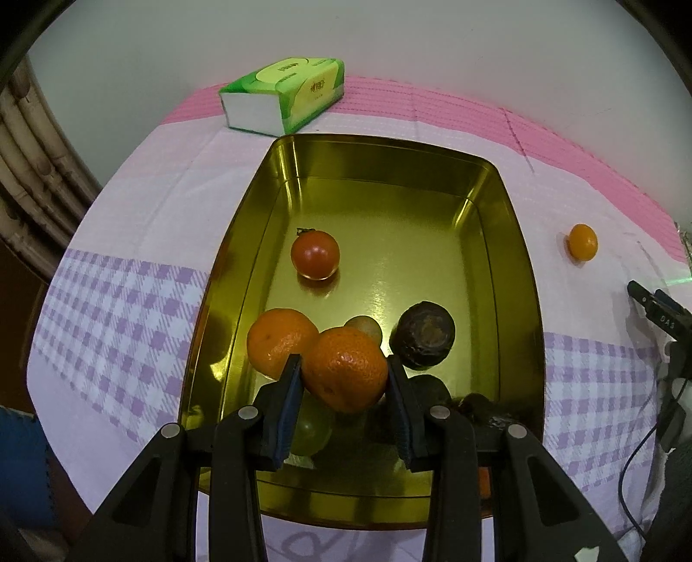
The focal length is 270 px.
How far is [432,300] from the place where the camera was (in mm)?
170

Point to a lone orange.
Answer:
[583, 241]

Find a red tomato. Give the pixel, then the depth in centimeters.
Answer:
[315,254], 15.5 centimeters

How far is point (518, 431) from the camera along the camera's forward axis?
6.1 centimetres

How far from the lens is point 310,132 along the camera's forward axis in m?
0.254

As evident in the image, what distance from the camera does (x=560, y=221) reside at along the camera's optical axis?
210 millimetres

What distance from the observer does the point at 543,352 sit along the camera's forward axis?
0.347 ft

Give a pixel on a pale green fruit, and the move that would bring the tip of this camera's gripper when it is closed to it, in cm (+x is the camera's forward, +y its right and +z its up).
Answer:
(309, 428), offset (-1.9, -1.6, -2.7)

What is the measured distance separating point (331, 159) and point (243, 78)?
18.0cm

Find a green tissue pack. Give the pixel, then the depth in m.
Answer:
(286, 93), 0.203 m

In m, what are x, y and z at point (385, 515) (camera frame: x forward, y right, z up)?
(0.113, 0.024, -0.128)

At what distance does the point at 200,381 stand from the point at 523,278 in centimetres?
18.7

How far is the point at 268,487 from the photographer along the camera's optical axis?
0.120 metres

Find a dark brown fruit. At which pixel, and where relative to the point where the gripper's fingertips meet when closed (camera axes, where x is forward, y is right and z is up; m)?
(426, 335), offset (0.008, 0.045, 0.012)

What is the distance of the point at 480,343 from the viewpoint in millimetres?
158

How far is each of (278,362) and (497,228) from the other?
0.563ft

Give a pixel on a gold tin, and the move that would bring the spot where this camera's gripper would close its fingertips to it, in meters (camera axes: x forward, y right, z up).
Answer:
(517,260), offset (0.011, 0.109, 0.056)

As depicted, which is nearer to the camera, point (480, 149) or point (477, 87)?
point (480, 149)

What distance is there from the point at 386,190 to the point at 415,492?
221mm

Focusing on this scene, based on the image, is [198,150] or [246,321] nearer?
[246,321]

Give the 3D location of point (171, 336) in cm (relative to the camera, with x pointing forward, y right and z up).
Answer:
(15.7, -12.0, -3.0)

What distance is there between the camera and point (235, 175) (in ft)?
0.733

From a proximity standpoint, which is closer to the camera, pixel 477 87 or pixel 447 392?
pixel 447 392
